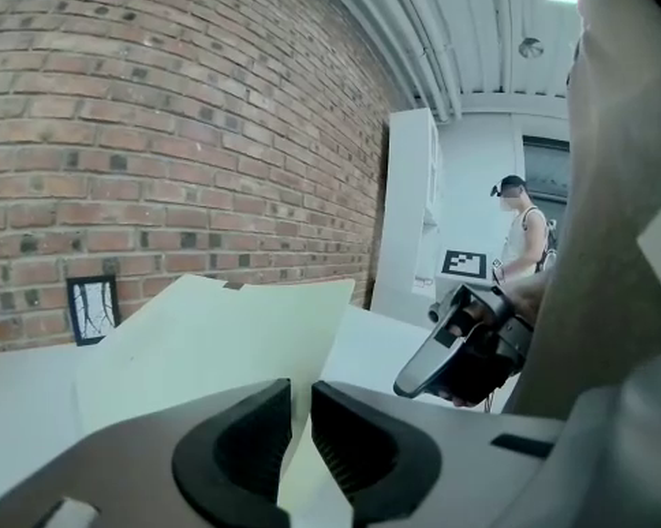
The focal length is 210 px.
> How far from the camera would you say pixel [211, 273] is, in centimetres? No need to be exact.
53
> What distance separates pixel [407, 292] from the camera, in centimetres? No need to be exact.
125
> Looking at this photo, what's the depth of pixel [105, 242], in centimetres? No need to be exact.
29
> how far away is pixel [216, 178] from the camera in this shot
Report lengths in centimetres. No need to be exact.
50
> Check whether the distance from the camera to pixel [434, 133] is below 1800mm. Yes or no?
Yes.
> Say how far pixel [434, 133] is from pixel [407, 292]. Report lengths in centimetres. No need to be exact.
112
